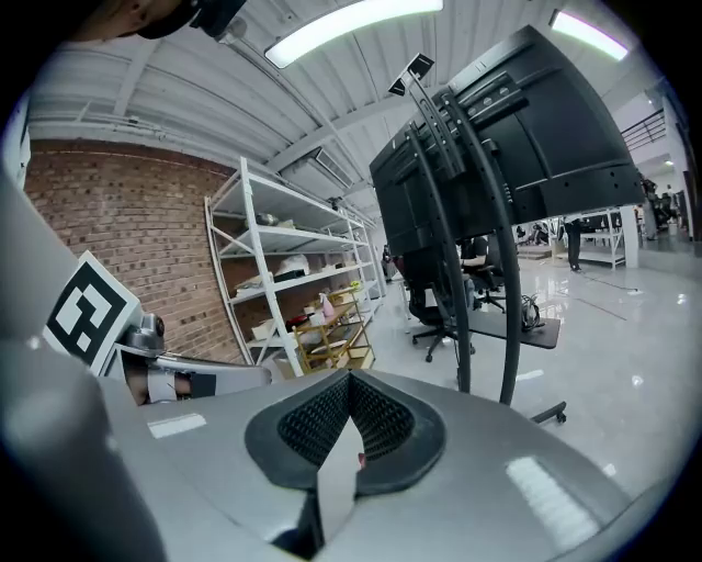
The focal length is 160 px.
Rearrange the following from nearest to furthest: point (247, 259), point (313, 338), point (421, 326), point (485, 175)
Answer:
point (485, 175) < point (313, 338) < point (247, 259) < point (421, 326)

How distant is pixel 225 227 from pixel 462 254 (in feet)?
8.760

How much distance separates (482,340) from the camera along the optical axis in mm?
1298

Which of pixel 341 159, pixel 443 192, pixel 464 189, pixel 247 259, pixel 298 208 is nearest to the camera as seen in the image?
pixel 464 189

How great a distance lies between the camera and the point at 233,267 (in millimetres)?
1340

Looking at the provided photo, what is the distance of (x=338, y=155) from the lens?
227.3 cm

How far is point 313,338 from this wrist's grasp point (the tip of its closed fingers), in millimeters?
1300

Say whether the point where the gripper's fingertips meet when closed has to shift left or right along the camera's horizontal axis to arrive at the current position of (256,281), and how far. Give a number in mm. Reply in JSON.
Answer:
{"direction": "left", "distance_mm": 707}

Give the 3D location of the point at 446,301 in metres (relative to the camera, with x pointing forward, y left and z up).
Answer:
(1.275, -0.797, -0.137)

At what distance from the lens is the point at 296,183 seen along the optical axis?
2357 mm

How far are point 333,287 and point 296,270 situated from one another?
1.738 meters

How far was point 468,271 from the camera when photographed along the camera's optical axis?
179.2cm

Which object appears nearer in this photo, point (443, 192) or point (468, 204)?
point (468, 204)

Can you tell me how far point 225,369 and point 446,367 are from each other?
151.5 centimetres

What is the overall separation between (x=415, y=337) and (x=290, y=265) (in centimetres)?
149.3

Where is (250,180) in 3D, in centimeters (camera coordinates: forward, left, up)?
(97.1, 72.4, 75.0)

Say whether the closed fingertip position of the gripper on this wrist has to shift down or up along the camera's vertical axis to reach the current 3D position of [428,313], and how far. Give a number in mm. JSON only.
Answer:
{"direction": "down", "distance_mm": 188}

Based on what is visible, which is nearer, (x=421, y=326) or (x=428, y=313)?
(x=428, y=313)

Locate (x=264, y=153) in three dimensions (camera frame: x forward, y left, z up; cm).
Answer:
(177.1, 118.6, 180.6)

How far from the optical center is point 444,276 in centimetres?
121.6

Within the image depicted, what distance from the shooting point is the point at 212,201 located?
1086mm

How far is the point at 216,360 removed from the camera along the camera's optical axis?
105.3 centimetres

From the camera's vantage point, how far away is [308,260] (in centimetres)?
255.0

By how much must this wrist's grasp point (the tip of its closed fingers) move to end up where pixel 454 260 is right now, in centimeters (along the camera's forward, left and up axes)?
(44.2, -38.4, 14.2)

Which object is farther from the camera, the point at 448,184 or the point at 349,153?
the point at 349,153

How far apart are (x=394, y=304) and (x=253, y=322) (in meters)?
2.651

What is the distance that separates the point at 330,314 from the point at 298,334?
30.3cm
